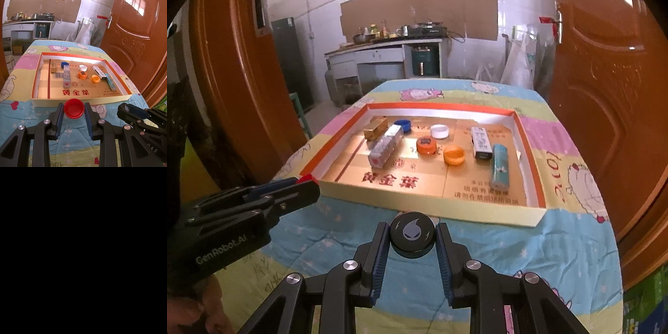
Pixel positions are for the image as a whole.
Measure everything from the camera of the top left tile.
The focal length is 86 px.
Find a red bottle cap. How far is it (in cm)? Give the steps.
Location: (74, 108)
Edge pixels: (74, 98), (74, 119)
Size in the image = 119 − 98 = 21 px
Real size ≈ 3.1 cm
Depth = focal length × real size / size in the image = 86 × 3.1 / 21 = 12.7 cm
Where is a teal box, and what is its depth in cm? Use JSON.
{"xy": [110, 81], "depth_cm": 29.7}
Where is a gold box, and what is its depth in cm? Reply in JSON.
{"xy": [53, 69], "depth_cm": 26.7}
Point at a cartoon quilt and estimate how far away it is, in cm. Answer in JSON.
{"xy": [19, 111], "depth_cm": 15.7}
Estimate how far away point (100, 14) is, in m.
1.602
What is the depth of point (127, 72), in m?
0.668
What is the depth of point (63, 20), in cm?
161.3
